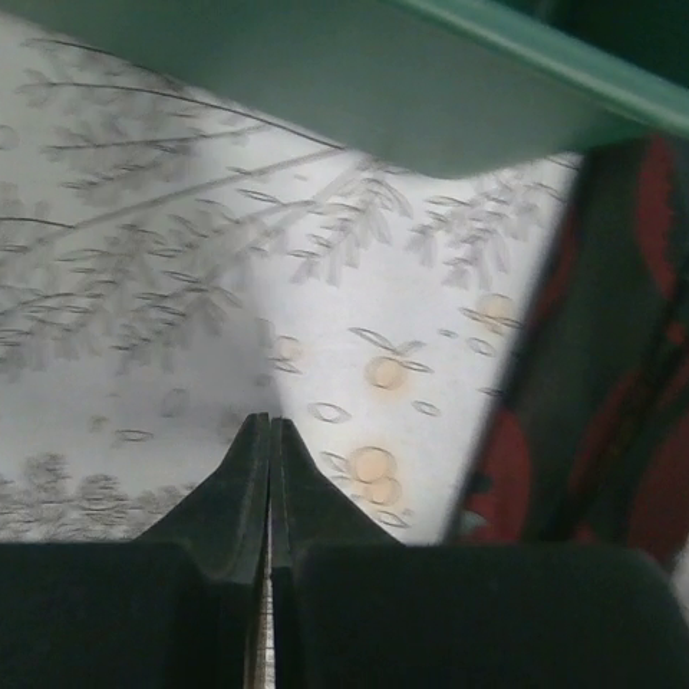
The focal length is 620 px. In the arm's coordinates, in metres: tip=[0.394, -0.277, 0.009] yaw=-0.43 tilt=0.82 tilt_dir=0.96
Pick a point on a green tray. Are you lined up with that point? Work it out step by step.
Green tray: at (464, 86)
Where the gripper would land if lowered straight down: (270, 425)
Offset right in the image ≈ 0.019 m
Offset up in the image ≈ 0.064 m
Image right, in the arm's axes = (cos(yaw), sin(yaw)) = (cos(-0.43), sin(-0.43)) = (0.909, -0.417)
Image up, in the arm's axes = (-sin(yaw), cos(yaw)) = (0.417, 0.909)
Move = offset right × image right + offset up × image up = 0.019 × (0.909, -0.417) + 0.064 × (0.417, 0.909) = (0.044, 0.050) m
New position = tip + move = (0.394, -0.277) + (0.044, 0.050) = (0.438, -0.227) m
Distance to move = √(0.044² + 0.050²) = 0.067 m
Lined up (within 0.02 m)? 0.067 ≥ 0.02, so no
